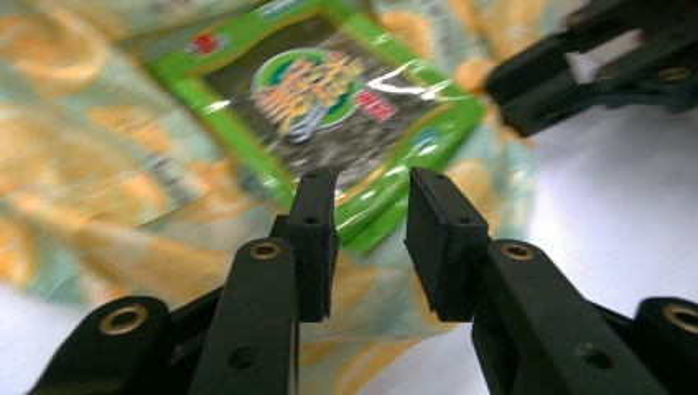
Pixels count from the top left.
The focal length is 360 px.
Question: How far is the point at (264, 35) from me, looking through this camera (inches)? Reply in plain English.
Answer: Relative to the camera, the point at (264, 35) sits at a depth of 7 inches.

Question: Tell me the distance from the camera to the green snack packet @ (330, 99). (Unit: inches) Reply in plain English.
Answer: The depth at the green snack packet @ (330, 99) is 7 inches.

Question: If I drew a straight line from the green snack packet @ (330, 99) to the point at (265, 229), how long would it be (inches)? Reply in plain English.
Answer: Measured in 3D, the distance from the green snack packet @ (330, 99) to the point at (265, 229) is 3 inches.

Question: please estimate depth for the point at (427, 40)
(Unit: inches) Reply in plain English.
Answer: The distance from the camera to the point at (427, 40) comes out to 8 inches.

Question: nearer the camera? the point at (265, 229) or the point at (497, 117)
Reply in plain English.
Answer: Of the point at (265, 229) and the point at (497, 117), nearest the camera position is the point at (265, 229).

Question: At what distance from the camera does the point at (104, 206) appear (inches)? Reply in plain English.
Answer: Along the camera's viewing axis, the point at (104, 206) is 5 inches out.

